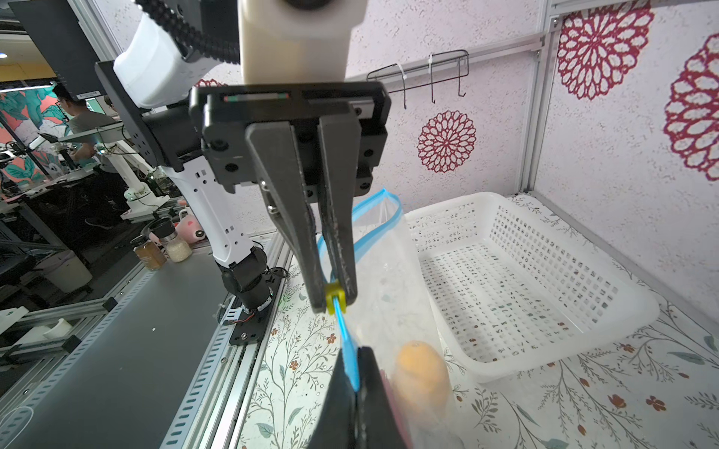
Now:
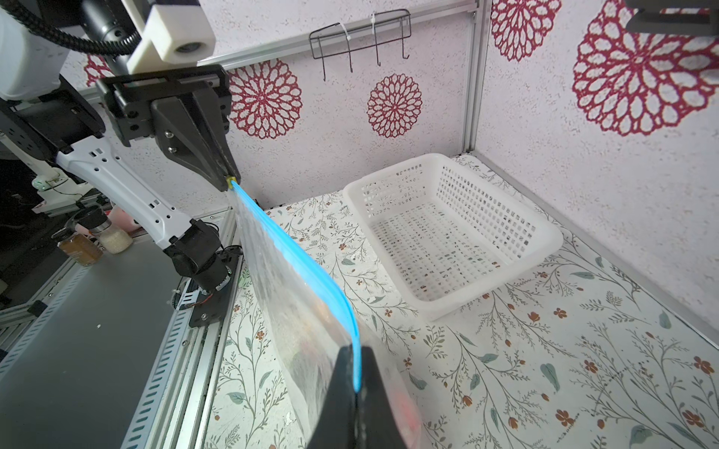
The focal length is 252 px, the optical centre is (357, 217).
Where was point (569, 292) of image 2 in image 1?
[667, 377]
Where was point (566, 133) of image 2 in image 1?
[655, 179]
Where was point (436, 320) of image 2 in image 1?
[487, 384]
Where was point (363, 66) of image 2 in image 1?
[417, 103]
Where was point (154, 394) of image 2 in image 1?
[190, 408]
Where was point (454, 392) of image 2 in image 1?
out of view
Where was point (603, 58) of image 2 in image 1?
[708, 98]
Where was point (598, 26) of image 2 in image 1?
[699, 63]
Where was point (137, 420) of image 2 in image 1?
[172, 433]
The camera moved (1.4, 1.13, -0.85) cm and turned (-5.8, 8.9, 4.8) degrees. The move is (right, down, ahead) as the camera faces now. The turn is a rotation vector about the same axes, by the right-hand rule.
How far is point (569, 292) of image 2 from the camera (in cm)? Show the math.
Same point in image 1: (667, 377)
Lens distortion: small, but non-square pixels can throw off triangulation
Estimated depth ≈ 41.7 cm
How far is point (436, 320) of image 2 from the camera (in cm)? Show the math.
Same point in image 1: (487, 384)
Lens distortion: small, but non-square pixels can throw off triangulation
Estimated depth ≈ 42.4 cm
